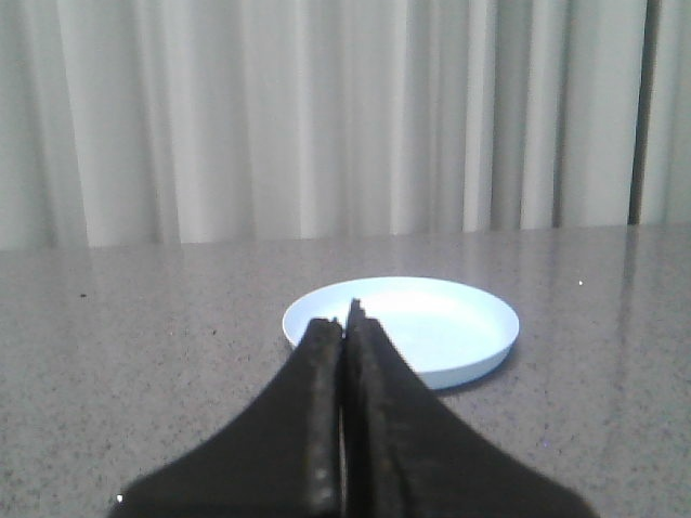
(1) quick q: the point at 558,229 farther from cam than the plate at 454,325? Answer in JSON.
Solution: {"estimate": true}
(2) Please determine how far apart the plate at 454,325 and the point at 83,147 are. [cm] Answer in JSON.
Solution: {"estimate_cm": 55.5}
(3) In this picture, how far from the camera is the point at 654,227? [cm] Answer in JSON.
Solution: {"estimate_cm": 76.5}
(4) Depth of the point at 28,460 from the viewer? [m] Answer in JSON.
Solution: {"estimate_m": 0.302}
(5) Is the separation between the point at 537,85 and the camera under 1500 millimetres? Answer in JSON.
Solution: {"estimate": true}
